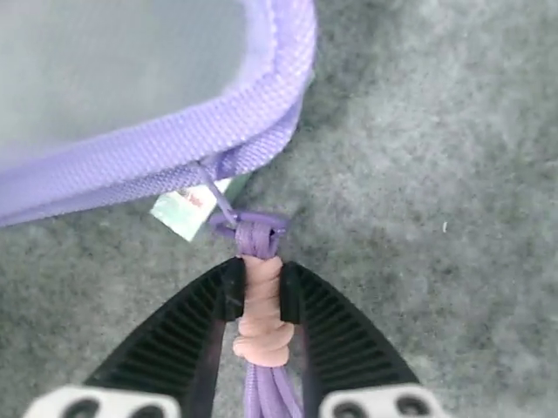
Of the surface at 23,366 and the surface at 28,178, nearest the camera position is the surface at 28,178.
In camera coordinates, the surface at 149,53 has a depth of 4.8 inches.
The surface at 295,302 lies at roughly 4.4 inches from the camera.
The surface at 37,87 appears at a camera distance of 4.9 inches.
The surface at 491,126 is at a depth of 4.8 inches.
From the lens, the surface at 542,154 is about 4.8 inches away.
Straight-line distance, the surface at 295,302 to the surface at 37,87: 4.2 inches.
